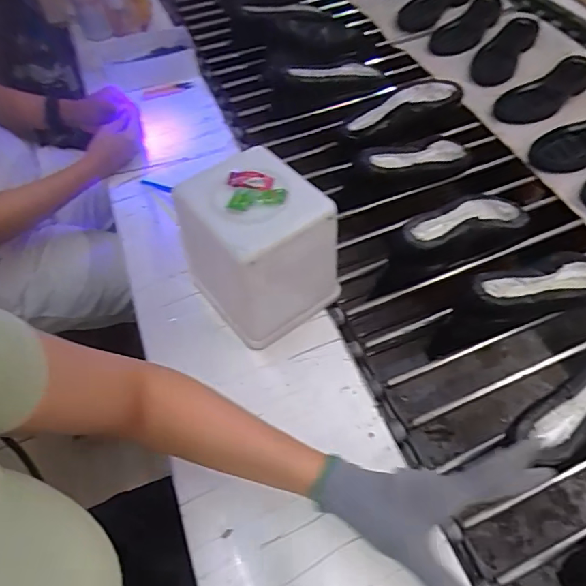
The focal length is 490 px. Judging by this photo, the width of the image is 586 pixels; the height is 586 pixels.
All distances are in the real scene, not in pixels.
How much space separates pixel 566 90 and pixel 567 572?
864 millimetres

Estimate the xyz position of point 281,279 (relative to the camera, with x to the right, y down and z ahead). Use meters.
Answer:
(-0.013, -0.016, 0.553)

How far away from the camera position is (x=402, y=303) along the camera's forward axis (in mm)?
675

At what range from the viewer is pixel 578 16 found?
1171 millimetres

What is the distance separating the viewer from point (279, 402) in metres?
0.567

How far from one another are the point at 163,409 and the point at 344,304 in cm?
32.8

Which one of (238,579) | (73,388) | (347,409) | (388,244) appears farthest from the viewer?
(388,244)

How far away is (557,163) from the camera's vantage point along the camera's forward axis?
82.9 centimetres

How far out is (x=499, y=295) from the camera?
1.910ft

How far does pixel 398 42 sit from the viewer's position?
115.9 centimetres

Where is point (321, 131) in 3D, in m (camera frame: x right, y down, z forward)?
(0.055, -0.306, 0.934)

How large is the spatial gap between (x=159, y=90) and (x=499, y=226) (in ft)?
2.457

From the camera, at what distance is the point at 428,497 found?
1.211ft

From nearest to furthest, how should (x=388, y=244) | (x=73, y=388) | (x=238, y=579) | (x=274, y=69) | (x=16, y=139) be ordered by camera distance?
1. (x=73, y=388)
2. (x=238, y=579)
3. (x=388, y=244)
4. (x=16, y=139)
5. (x=274, y=69)

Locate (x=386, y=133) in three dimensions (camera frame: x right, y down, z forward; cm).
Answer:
(16.7, -28.6, 88.0)

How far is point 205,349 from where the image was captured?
0.626 m

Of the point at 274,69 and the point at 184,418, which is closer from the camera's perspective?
the point at 184,418

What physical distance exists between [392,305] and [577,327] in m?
0.348

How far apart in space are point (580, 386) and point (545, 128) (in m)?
0.572

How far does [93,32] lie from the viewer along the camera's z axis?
3.912 feet

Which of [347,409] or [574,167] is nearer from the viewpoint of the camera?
[347,409]

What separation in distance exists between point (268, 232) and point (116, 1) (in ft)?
3.027

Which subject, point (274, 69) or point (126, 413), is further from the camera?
point (274, 69)
